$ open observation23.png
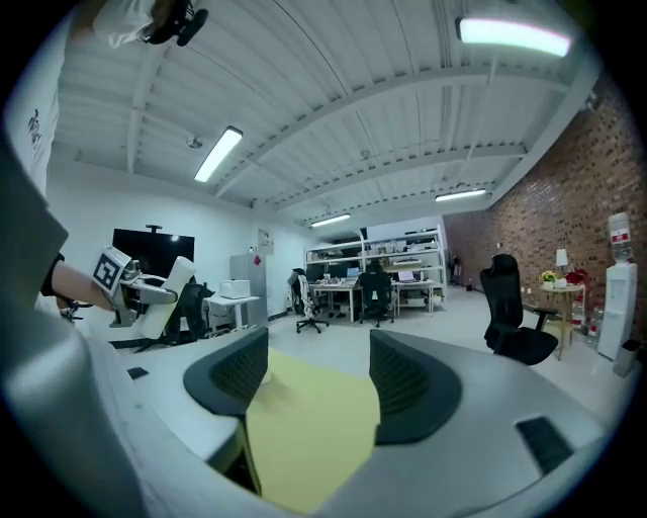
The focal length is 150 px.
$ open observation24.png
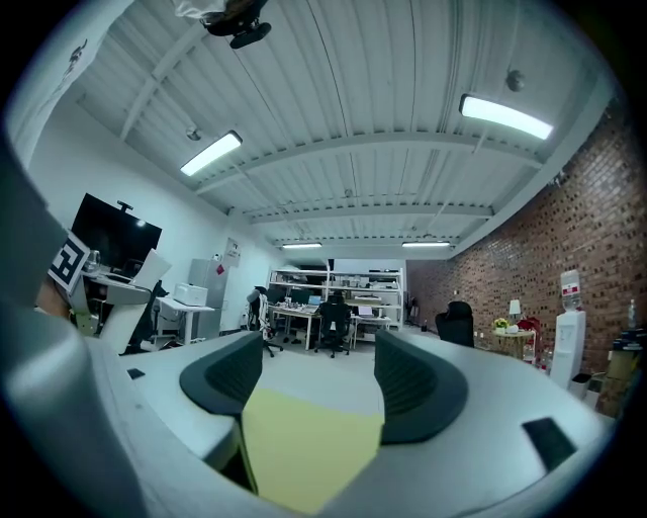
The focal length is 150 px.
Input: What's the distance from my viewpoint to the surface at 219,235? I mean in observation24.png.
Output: Approximately 2.93 m.
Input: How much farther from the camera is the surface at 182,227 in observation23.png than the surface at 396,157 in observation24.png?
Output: 0.46 m.
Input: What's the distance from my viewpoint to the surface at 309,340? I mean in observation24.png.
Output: Approximately 2.82 m.
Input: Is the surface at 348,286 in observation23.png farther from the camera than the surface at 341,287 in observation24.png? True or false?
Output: False.
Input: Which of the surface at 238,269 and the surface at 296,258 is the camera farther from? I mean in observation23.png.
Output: The surface at 296,258.
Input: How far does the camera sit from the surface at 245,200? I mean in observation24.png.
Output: Approximately 2.89 m.
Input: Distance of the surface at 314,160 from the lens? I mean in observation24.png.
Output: Approximately 1.90 m.
